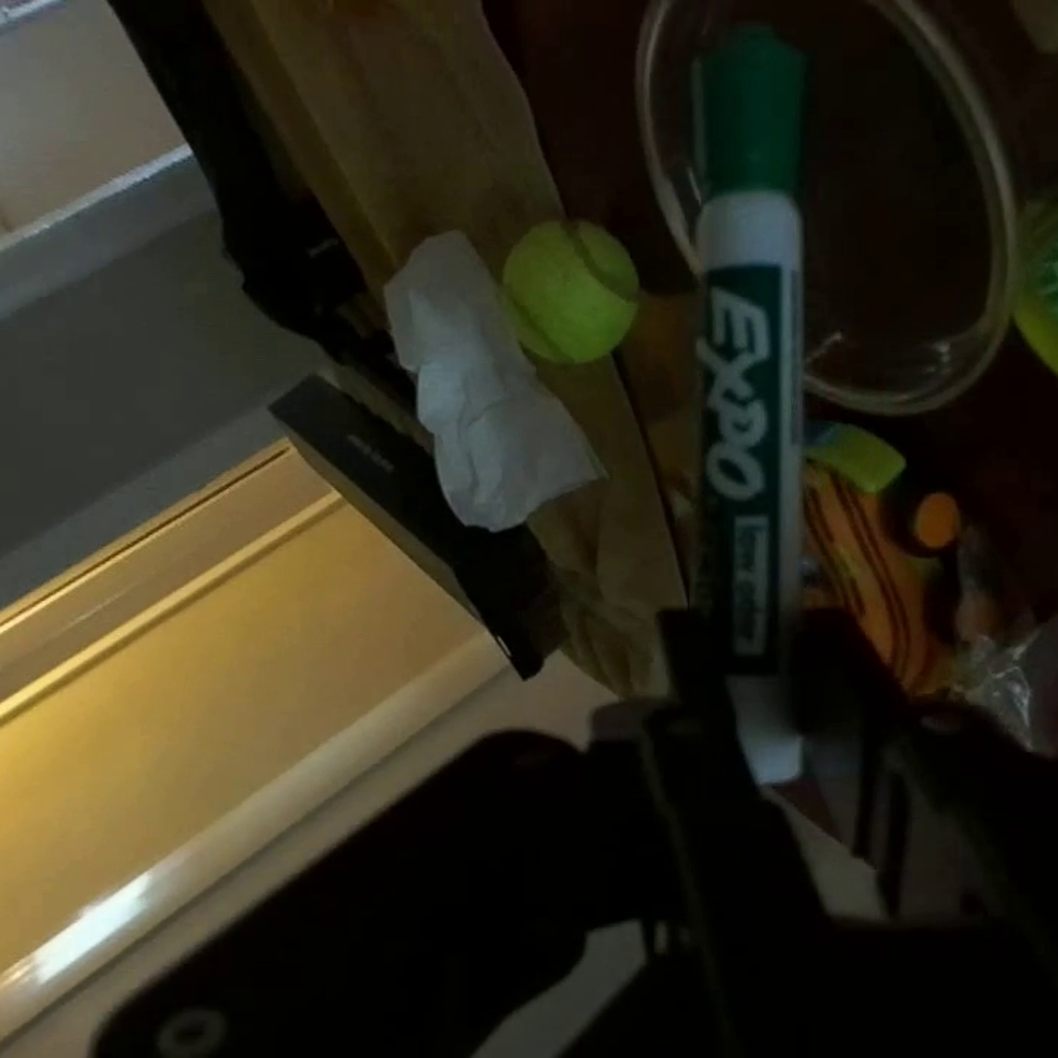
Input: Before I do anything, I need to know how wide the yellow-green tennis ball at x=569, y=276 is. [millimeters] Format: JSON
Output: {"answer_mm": 60}
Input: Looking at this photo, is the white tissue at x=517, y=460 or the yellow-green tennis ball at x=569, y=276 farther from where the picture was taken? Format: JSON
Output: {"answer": "white tissue"}
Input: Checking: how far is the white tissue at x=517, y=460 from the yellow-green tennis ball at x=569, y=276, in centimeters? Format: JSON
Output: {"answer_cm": 19.2}
